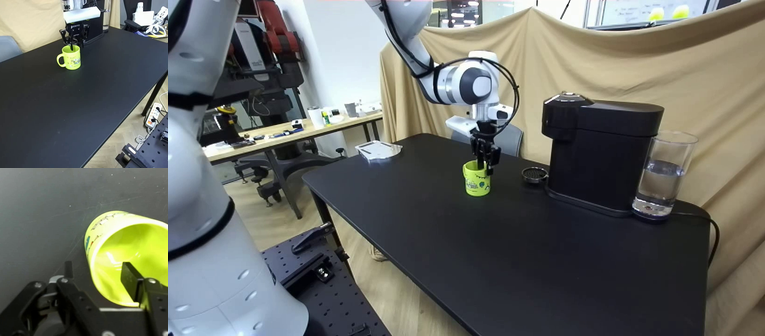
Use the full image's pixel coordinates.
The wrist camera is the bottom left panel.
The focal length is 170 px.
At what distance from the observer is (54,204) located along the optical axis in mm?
228

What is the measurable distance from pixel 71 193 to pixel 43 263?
108mm

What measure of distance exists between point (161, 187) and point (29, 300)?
0.717ft

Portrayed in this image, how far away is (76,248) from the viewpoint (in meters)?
0.249

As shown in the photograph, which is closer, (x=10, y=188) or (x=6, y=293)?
(x=10, y=188)

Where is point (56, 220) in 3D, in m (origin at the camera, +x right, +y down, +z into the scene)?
(-0.038, -0.043, 0.235)

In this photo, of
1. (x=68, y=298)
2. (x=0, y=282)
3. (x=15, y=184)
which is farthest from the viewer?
(x=0, y=282)

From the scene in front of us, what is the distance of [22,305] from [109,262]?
15.9cm

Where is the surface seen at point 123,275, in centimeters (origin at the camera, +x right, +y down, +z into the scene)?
(3.7, 2.2, 16.6)

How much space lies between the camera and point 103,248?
0.787 ft

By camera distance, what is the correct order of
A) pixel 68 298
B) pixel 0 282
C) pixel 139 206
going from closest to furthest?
1. pixel 68 298
2. pixel 139 206
3. pixel 0 282

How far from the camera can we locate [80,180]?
22.1cm

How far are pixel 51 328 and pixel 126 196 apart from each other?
0.245 m

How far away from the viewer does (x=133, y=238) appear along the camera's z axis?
0.233m

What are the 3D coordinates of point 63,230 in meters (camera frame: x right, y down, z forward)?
(-0.028, -0.030, 0.240)

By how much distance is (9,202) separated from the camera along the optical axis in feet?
0.728

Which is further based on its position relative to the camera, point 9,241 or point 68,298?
point 9,241

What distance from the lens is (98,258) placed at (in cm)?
23.7

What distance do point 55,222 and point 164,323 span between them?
0.187m

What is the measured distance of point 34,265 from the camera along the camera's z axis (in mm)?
253

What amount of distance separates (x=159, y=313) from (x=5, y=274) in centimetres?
22.9

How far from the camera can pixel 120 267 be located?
0.235m

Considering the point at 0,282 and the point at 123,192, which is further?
the point at 0,282
